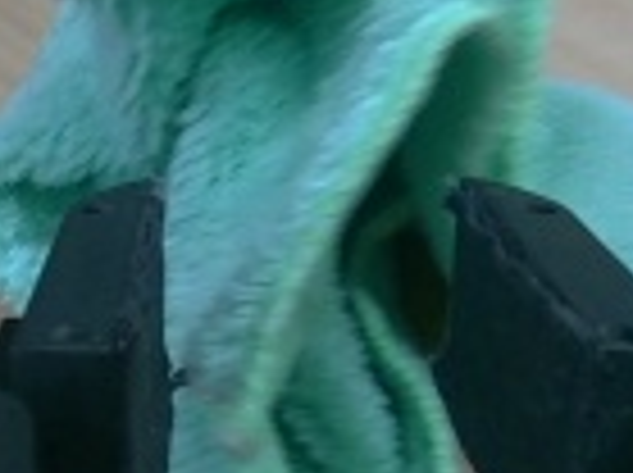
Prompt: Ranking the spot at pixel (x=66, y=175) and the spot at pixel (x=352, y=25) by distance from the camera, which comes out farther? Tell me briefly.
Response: The farther one is the spot at pixel (x=66, y=175).

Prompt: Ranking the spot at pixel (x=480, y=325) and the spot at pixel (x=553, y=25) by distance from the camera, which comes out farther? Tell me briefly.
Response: The farther one is the spot at pixel (x=553, y=25).

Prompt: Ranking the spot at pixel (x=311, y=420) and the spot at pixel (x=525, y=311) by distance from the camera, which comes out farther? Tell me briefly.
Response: The farther one is the spot at pixel (x=311, y=420).

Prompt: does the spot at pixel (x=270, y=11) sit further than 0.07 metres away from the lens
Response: Yes

